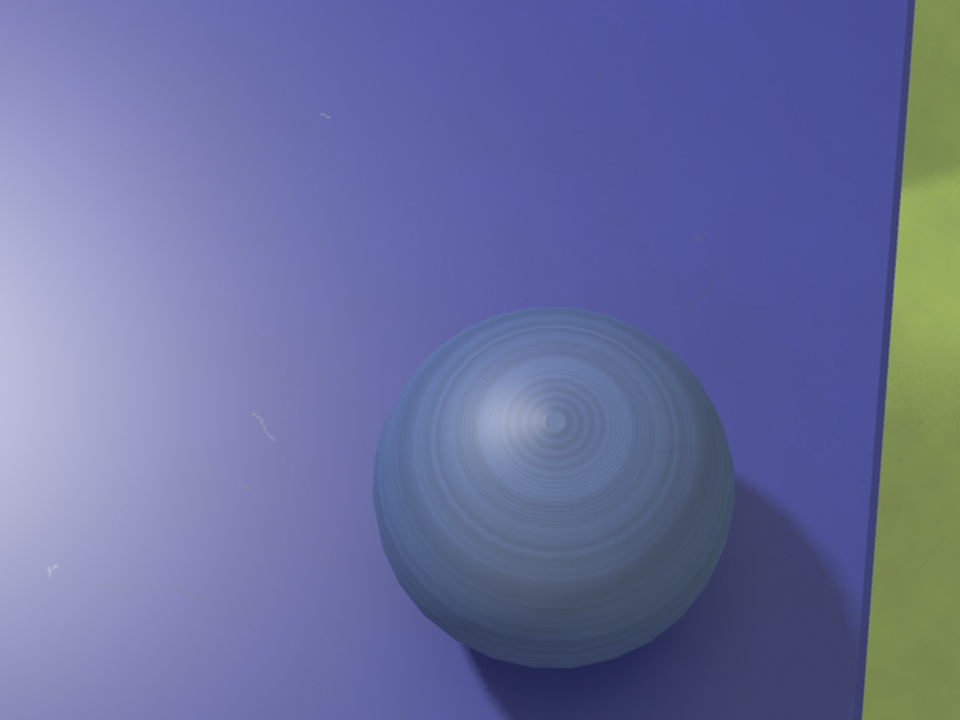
Question: i wonder if the ball is wider than 5 cm
True or false?
Answer: True.

Question: From the camera, how far is the ball? Reply in plain English.
Answer: Roughly 31.9 cm.

